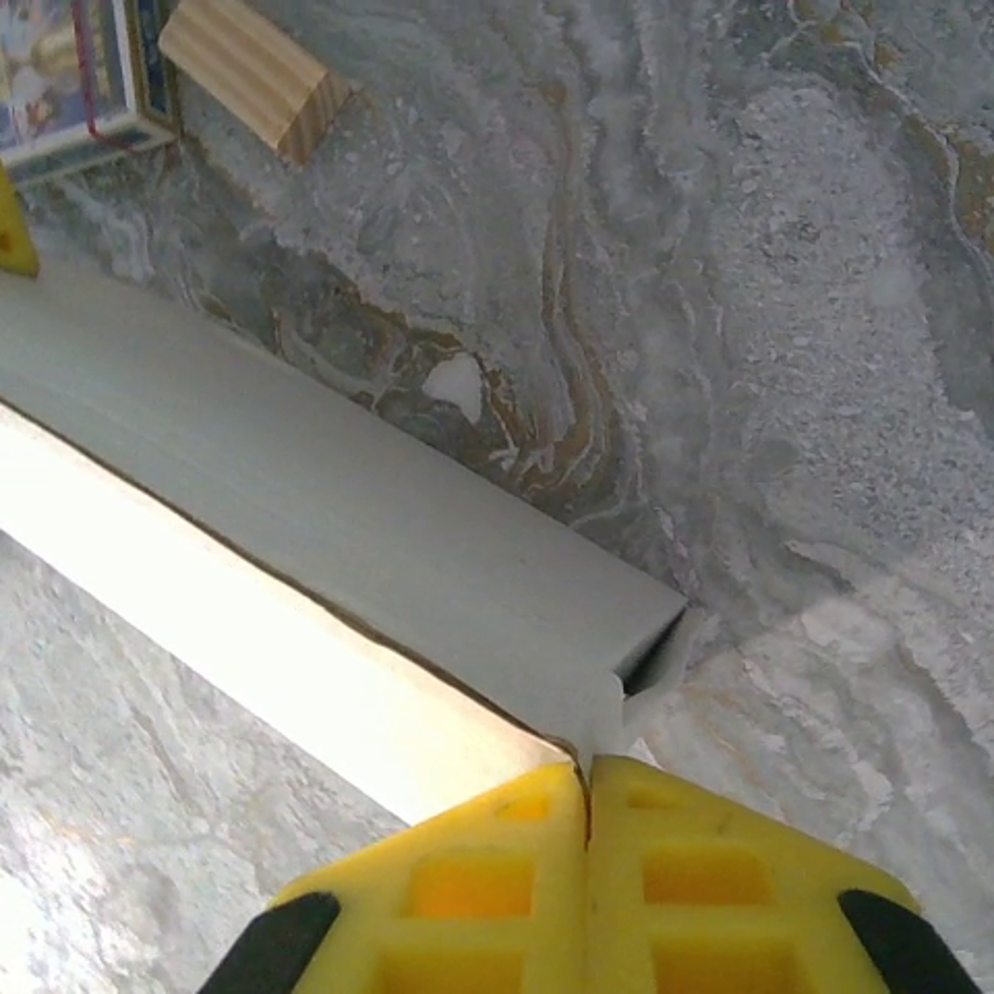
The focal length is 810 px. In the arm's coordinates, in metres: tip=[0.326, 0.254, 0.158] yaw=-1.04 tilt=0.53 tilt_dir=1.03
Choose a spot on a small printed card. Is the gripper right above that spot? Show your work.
Small printed card: pixel (38, 71)
Spot straight below the gripper: (720, 631)
Error right in the image ≈ -0.218 m
Error up in the image ≈ 0.185 m
Image right, in the arm's axes = (cos(yaw), sin(yaw)) = (cos(-1.04), sin(-1.04)) = (0.506, -0.862)
Image up, in the arm's axes = (-sin(yaw), cos(yaw)) = (0.862, 0.506)
Move = error right * image right + error up * image up = -0.218 * (0.506, -0.862) + 0.185 * (0.862, 0.506) = (0.049, 0.282) m
Target = tip + move = (0.326, 0.254) + (0.049, 0.282) = (0.375, 0.536) m
Distance to move = sqrt(0.049^2 + 0.282^2) = 0.286 m
Lined up (within 0.02 m)? 0.286 >= 0.02, so no
